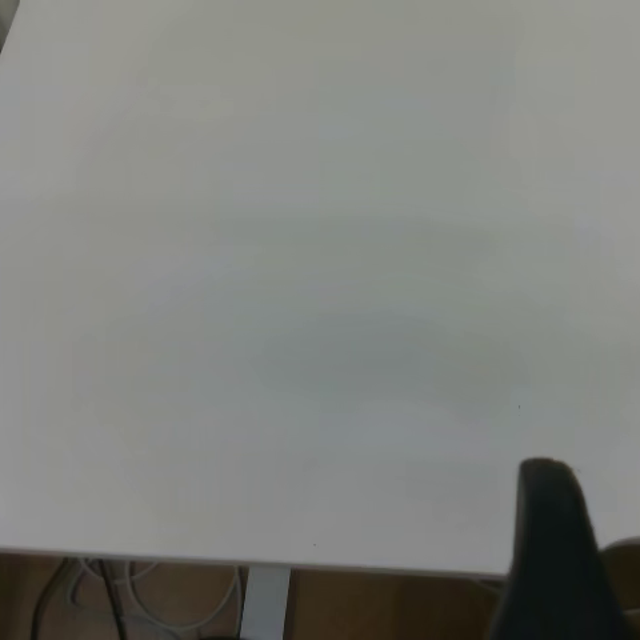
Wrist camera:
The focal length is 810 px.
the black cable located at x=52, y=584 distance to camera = 1.289 m
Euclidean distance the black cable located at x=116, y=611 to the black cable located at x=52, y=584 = 0.116 m
